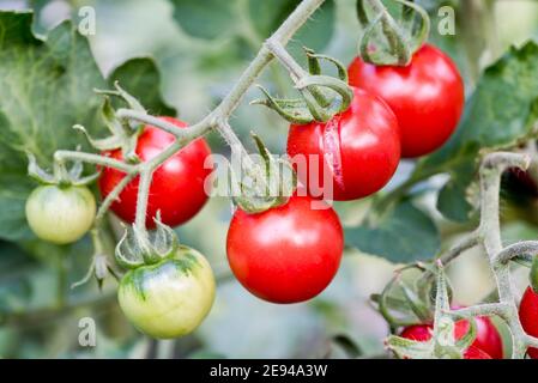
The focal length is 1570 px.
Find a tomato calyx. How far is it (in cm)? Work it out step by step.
Position in the image: (313, 93)
Edges: (252, 104), (346, 79)
Span in pixels = sqrt((346 - 252)^2 + (104 - 79)^2) = 97 px
Actual span: about 2.6 cm
Distance = focal length * actual span / span in pixels = 1570 * 2.6 / 97 = 42.1 cm
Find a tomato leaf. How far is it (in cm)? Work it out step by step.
Position in the image: (398, 236)
Edges: (345, 238), (437, 233)
Span in pixels = sqrt((437 - 345)^2 + (238 - 233)^2) = 92 px
Actual span: about 3.0 cm
Distance = focal length * actual span / span in pixels = 1570 * 3.0 / 92 = 51.2 cm
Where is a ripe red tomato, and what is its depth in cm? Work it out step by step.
Position in the image: (285, 250)
Edges: (229, 261), (343, 239)
Span in pixels = sqrt((343 - 229)^2 + (261 - 239)^2) = 116 px
Actual span: about 3.1 cm
Distance = focal length * actual span / span in pixels = 1570 * 3.1 / 116 = 42.0 cm
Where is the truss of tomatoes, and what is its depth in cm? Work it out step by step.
Position in the image: (289, 228)
Edges: (44, 238), (461, 102)
Span in pixels = sqrt((461 - 44)^2 + (238 - 102)^2) = 439 px
Actual span: about 11.9 cm
Distance = focal length * actual span / span in pixels = 1570 * 11.9 / 439 = 42.6 cm
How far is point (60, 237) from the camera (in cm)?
45.3
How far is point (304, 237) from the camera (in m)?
0.421
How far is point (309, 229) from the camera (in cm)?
42.2
